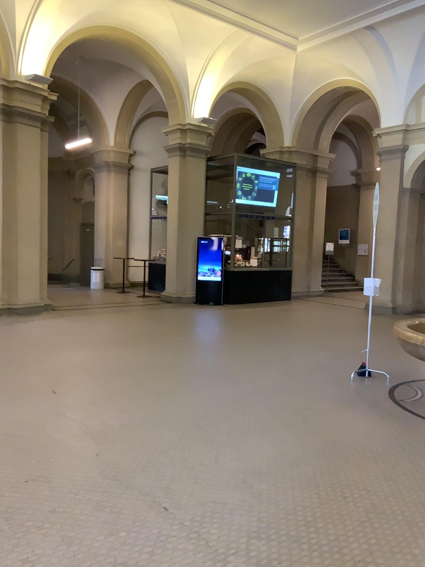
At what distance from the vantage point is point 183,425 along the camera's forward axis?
418 cm

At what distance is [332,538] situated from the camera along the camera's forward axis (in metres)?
2.64

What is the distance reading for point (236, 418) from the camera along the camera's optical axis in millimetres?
4398

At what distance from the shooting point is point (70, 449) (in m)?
3.61

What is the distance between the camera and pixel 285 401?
4918 mm

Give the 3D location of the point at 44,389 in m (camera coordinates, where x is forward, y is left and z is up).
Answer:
(4.92, 1.74, -1.17)

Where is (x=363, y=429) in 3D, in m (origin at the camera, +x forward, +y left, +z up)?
(4.23, -1.36, -1.37)

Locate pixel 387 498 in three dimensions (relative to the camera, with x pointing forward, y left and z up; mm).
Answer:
(3096, -1154, -1450)

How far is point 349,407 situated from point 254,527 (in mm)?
2367

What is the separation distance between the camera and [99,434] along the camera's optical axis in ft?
12.8

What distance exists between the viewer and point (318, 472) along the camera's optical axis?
3.42 meters

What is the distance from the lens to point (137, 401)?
4738 millimetres

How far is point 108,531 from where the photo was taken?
262 cm

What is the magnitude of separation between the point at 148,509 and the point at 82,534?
42 cm
